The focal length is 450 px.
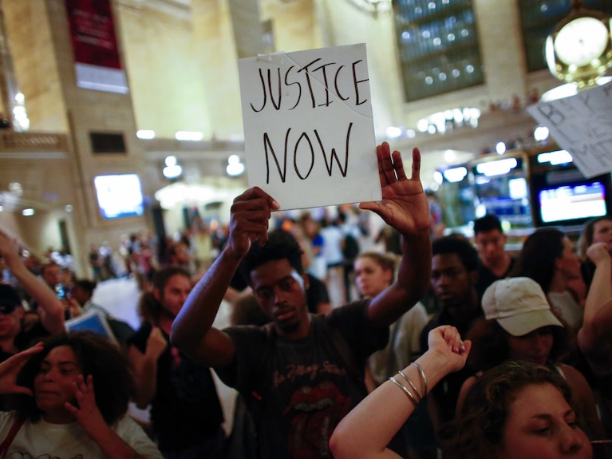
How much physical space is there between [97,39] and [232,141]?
7117 millimetres

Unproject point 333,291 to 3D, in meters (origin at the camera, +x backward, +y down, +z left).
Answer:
(-8.34, 1.16, -0.52)

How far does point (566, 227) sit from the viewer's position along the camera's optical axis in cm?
405

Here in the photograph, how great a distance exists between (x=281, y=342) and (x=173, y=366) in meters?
1.01

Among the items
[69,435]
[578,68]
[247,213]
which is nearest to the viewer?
[247,213]

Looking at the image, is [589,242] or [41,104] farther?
[41,104]

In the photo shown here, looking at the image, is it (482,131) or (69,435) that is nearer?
(69,435)

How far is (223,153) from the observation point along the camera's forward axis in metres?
21.0

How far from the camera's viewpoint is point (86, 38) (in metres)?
16.4

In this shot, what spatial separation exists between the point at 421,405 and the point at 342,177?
140 centimetres

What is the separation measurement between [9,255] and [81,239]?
47.7 ft

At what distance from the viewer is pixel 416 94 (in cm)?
2672

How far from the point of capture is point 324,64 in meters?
1.38

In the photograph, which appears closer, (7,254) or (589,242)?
(7,254)

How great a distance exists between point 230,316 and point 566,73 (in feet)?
9.03

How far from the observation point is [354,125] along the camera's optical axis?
135cm

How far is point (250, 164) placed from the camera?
4.44 feet

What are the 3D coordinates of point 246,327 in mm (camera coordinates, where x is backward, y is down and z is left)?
(-1807, 394, 237)

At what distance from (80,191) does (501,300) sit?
1640 cm

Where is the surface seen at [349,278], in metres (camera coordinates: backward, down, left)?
(-8.28, 0.91, -0.81)

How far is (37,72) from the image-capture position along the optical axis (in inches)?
629

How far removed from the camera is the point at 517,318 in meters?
1.69

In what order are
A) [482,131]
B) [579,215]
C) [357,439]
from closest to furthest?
[357,439]
[579,215]
[482,131]
